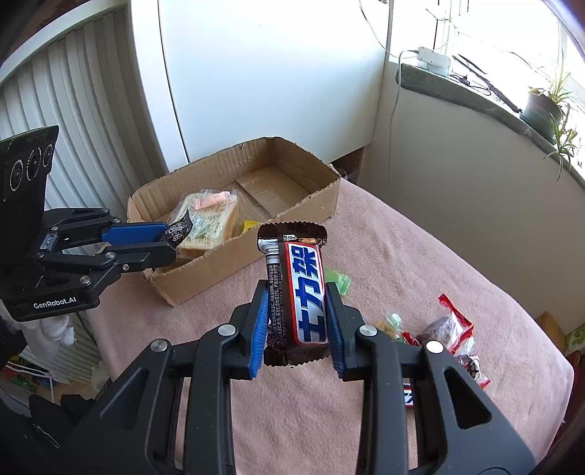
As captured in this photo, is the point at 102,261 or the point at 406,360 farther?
the point at 102,261

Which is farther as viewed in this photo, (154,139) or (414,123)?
(414,123)

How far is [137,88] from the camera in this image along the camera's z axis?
0.708 feet

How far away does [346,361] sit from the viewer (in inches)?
2.69

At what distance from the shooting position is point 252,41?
278mm

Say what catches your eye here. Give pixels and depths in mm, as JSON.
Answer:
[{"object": "pink-covered tabletop", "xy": [421, 256], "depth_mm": 269}, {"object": "chocolate bar", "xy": [300, 289], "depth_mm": 108}]

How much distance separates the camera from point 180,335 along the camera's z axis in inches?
7.82

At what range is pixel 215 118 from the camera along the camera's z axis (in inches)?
13.27

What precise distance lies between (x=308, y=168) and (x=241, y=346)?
294mm

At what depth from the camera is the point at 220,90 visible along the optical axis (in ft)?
1.00

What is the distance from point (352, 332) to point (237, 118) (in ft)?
1.30

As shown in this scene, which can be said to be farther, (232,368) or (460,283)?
(460,283)

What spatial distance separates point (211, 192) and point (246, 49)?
0.833 ft

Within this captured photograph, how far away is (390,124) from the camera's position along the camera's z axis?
61.0cm

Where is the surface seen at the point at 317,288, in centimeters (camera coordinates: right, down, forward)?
(1.2, 2.9, 10.9)

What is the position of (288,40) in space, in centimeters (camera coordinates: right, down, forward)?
(-1.0, -36.0, 31.3)

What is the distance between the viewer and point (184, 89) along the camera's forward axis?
265mm

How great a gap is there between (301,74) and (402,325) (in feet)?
1.57
